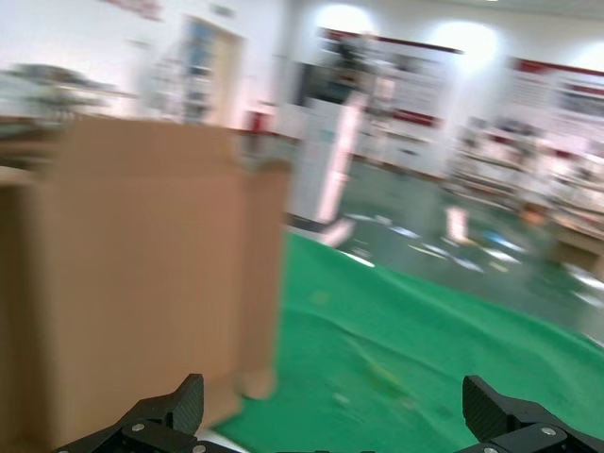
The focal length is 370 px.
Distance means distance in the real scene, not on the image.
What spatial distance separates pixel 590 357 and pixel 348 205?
12.064 ft

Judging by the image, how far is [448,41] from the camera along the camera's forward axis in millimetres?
5682

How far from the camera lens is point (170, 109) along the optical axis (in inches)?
208.87

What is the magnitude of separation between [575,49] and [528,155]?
5.045ft

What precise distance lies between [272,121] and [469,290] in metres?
5.356

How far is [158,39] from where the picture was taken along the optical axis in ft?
15.854

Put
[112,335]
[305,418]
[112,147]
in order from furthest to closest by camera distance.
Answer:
[305,418] > [112,335] > [112,147]

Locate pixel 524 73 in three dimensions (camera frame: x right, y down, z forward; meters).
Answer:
(3.190, -2.254, 5.298)

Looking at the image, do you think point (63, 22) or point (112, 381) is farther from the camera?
point (63, 22)

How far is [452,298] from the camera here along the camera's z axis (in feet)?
2.526

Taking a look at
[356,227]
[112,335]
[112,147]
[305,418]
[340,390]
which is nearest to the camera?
[112,147]

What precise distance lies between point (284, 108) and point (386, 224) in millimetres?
4227

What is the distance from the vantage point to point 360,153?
6443mm

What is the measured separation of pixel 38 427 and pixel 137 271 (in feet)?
0.501

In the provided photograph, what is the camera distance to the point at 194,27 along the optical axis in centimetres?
523.4

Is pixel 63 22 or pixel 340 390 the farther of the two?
pixel 63 22

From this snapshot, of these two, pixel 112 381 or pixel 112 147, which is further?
pixel 112 381

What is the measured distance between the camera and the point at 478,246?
3.822m

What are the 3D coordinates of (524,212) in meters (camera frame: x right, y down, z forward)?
(3.323, -0.239, 5.537)

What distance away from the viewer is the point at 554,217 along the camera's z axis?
505.5cm

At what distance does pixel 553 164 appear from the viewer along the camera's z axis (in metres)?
5.293

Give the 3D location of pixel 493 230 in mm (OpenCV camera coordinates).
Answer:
(2334, 26, 4541)

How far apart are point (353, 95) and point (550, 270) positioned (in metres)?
2.724
